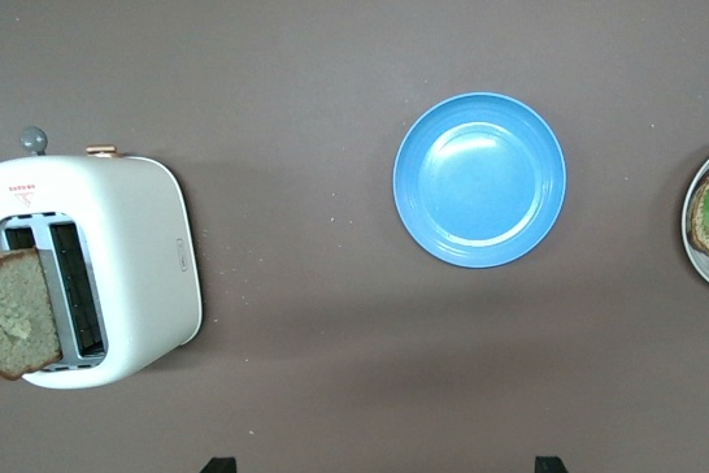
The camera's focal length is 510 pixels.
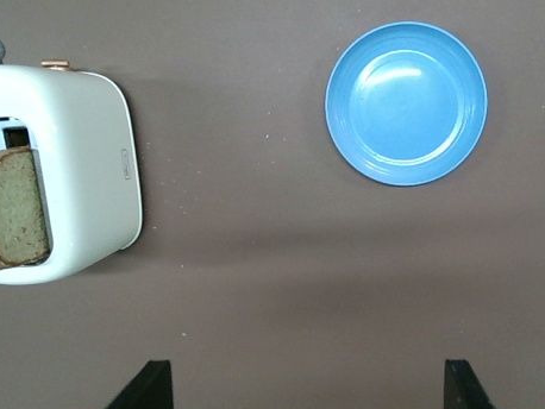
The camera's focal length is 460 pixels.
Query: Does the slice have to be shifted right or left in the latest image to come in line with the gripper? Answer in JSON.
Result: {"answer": "right"}
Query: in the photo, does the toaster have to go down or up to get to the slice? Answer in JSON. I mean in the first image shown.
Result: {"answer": "down"}
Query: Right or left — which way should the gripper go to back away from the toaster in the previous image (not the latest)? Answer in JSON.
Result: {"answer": "right"}
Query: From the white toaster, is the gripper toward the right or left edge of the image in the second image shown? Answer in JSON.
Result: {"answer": "right"}
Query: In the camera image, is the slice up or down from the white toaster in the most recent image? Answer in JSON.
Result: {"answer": "down"}
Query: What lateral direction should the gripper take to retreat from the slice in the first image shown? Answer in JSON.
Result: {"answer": "right"}
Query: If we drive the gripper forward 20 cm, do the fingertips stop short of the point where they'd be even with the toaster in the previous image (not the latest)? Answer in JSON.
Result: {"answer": true}
